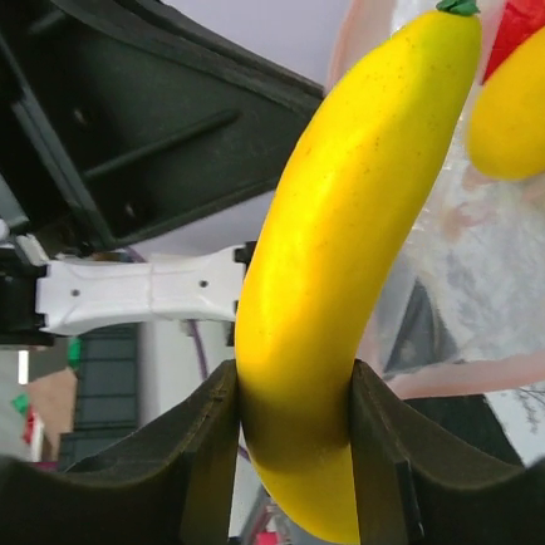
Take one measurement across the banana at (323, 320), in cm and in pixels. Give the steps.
Real size ~ 12.2 cm
Opposite edges: (278, 502), (395, 35)
Apparent size = sqrt((395 - 278)**2 + (502 - 35)**2) = 481 px
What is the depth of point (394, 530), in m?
0.074
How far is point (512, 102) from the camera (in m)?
0.239
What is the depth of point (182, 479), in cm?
7.0
